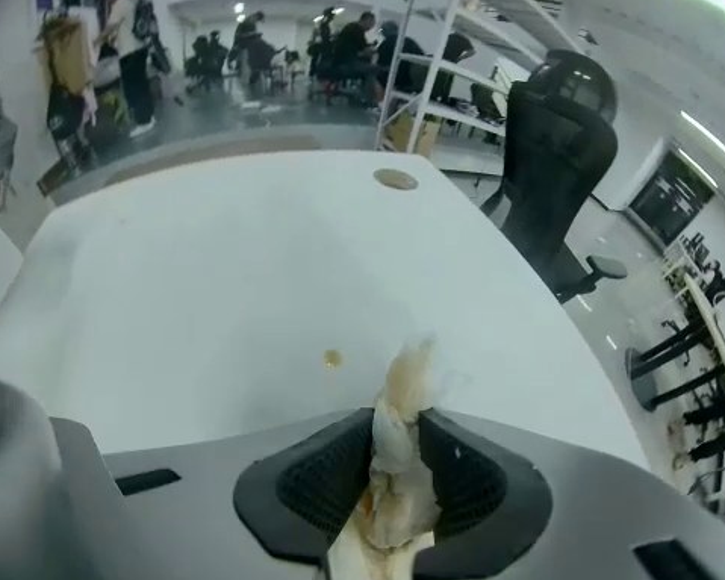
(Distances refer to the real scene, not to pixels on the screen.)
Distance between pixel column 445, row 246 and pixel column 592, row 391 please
18.9 cm
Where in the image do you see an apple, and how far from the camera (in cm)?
apple not found
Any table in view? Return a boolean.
true
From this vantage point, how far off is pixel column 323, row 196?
22.8 cm
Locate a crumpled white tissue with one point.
column 398, row 452
